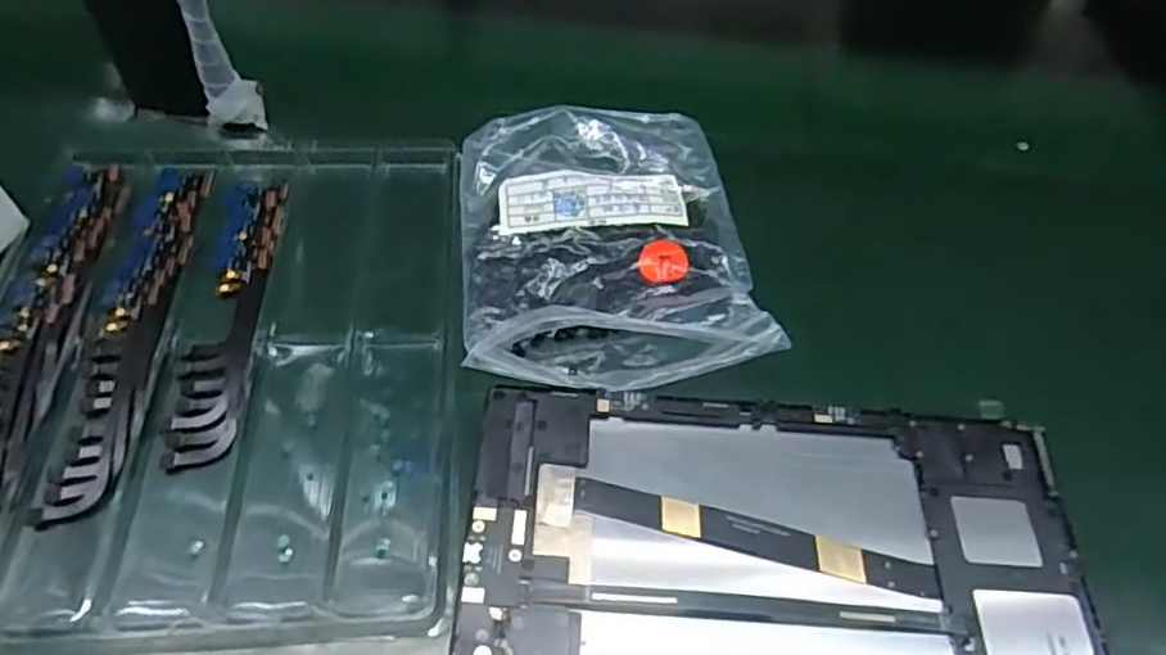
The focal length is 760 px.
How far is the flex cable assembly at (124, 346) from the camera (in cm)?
35.9
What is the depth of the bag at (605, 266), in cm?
38.8
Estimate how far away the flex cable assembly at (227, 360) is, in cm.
36.8
